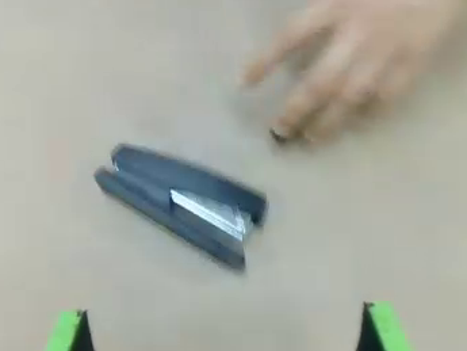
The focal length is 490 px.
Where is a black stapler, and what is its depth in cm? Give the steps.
Position in the image: (201, 205)
Endpoints: (112, 169), (250, 232)
Span in the image = √((250 - 112)² + (232 - 169)²) = 152 px
Real span ≈ 10.6 cm
Distance = focal length · real span / span in the image = 490 · 10.6 / 152 = 34.2 cm
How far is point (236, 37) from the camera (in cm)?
38.7
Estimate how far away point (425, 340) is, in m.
0.34
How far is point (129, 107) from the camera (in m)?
0.38
